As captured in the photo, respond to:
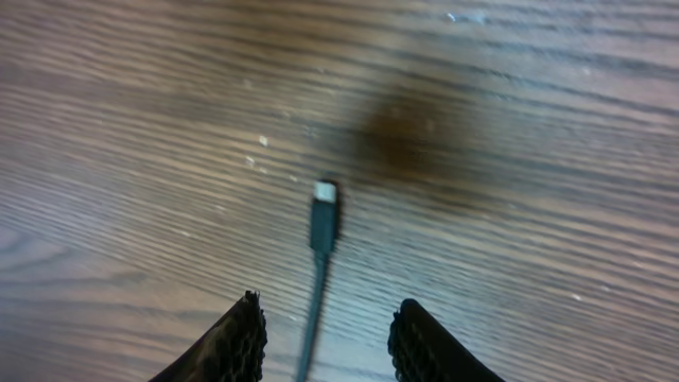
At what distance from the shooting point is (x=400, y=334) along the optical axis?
9.2cm

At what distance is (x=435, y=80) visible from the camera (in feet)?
0.387

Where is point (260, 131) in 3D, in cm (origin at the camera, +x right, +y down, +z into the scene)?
(-3.1, -2.4, 13.9)

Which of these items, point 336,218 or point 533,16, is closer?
point 533,16

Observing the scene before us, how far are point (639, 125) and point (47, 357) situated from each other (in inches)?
12.45

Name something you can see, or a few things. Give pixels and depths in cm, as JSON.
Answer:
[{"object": "charger", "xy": [319, 263], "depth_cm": 14.3}]

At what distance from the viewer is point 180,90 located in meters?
0.145

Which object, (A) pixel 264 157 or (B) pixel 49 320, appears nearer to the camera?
(A) pixel 264 157

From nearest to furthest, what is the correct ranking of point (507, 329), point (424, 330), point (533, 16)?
point (424, 330) → point (533, 16) → point (507, 329)

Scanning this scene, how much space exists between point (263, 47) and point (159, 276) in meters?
0.122

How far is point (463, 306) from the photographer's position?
0.436ft

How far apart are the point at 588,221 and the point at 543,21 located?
0.067 m

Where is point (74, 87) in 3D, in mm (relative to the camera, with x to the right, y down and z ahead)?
(-122, -48, 160)

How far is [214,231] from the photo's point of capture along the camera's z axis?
156mm

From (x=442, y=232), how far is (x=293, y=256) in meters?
0.063

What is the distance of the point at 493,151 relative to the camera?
0.387ft

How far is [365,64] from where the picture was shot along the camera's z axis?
123 mm

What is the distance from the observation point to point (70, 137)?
0.167m
